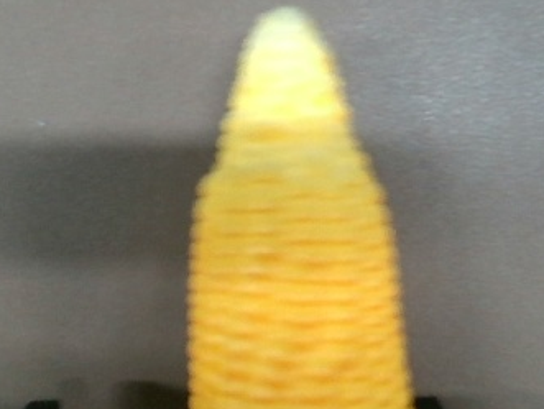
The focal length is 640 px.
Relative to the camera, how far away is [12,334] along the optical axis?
158mm

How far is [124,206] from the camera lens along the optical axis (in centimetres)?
15.2

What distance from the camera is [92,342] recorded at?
0.515 ft

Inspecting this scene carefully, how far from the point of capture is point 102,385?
0.16 m

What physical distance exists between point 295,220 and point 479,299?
0.06 meters

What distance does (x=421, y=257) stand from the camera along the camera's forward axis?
0.15m

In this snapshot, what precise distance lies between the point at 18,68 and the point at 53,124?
1.5 cm

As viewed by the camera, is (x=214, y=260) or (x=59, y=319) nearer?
(x=214, y=260)

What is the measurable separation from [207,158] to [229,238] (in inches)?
1.27

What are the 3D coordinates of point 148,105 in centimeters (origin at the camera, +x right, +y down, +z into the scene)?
(-2.9, -2.3, 14.8)

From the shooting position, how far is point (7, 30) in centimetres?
14.8

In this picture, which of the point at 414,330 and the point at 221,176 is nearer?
the point at 221,176

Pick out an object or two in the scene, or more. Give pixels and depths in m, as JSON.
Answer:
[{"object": "corn", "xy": [293, 276], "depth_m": 0.119}]

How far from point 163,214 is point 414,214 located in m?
0.06

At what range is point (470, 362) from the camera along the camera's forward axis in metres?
0.15

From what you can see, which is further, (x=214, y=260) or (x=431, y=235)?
(x=431, y=235)

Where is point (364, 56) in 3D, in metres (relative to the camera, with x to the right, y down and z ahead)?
(0.021, -0.034, 0.144)

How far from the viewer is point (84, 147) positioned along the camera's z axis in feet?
0.49
